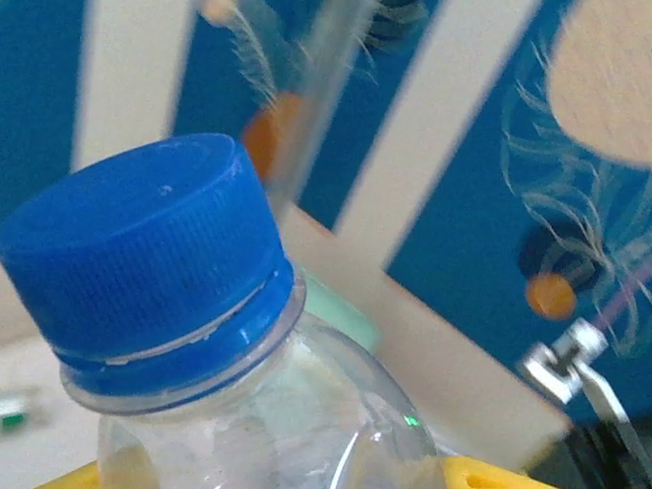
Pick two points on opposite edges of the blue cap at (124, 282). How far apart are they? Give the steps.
Actual size ≈ 3.4 cm
Edge pixels: (35, 322), (272, 217)
Apparent size = √((272 - 35)² + (322 - 217)²) = 259 px
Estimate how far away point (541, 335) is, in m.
0.727
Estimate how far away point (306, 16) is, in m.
0.721
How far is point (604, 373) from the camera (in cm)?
68.8
